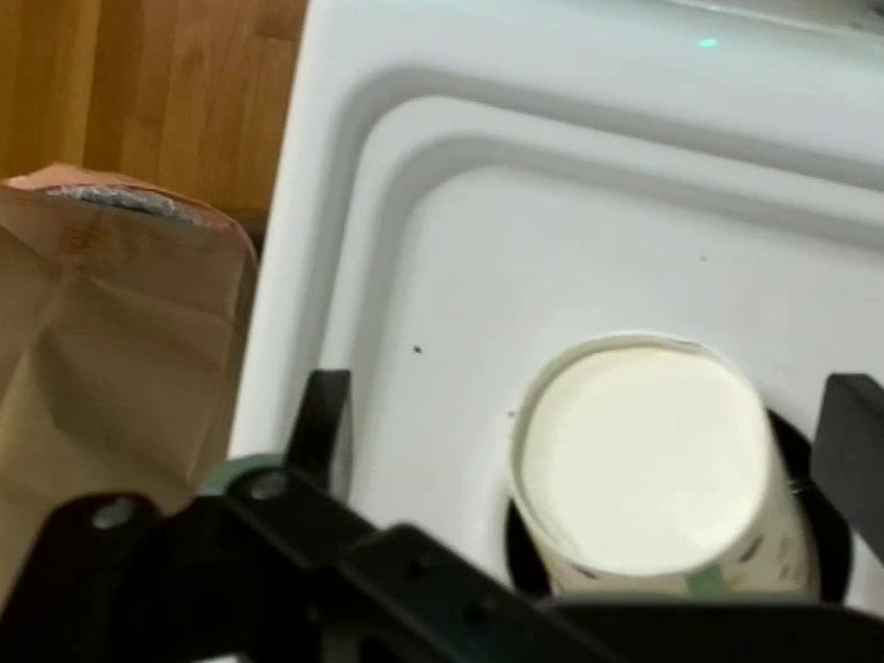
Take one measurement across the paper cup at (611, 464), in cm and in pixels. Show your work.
Real size ≈ 6.0 cm
Edges: (510, 463), (783, 466)
Apparent size = √((783 − 510)² + (466 − 463)²) = 273 px
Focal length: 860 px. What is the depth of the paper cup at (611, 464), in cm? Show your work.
Depth = focal length × real size ÷ apparent size = 860 × 6.0 ÷ 273 = 18.9 cm
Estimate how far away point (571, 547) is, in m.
0.189
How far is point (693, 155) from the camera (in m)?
0.230
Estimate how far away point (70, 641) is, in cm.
8.7
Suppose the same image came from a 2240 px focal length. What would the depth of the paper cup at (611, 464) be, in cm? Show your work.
Depth = focal length × real size ÷ apparent size = 2240 × 6.0 ÷ 273 = 49.2 cm
